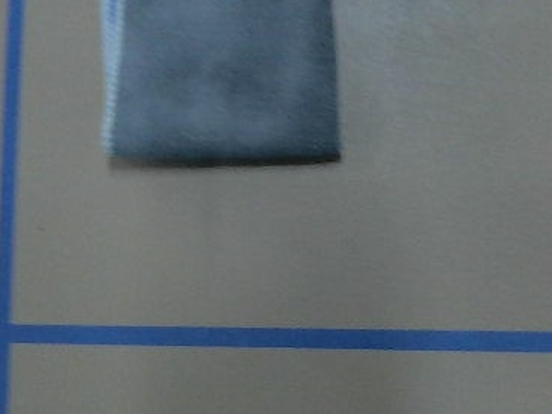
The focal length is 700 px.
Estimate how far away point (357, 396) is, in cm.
35.1
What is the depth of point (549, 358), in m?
0.332
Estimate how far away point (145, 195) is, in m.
0.394
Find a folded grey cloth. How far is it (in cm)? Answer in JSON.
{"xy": [218, 32], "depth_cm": 40.0}
